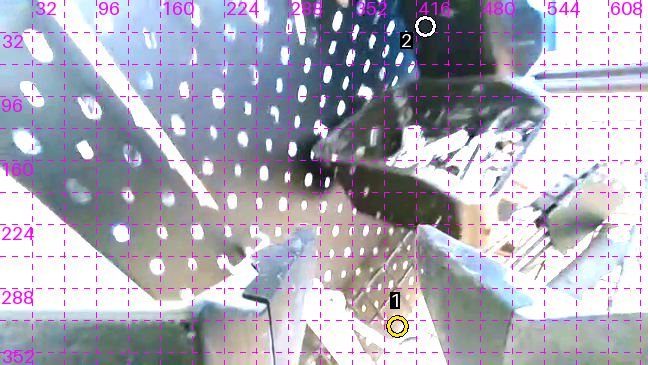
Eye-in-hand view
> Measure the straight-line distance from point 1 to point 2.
280 mm.
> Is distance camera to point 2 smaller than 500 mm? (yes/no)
Yes.
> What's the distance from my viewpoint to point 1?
338 mm.
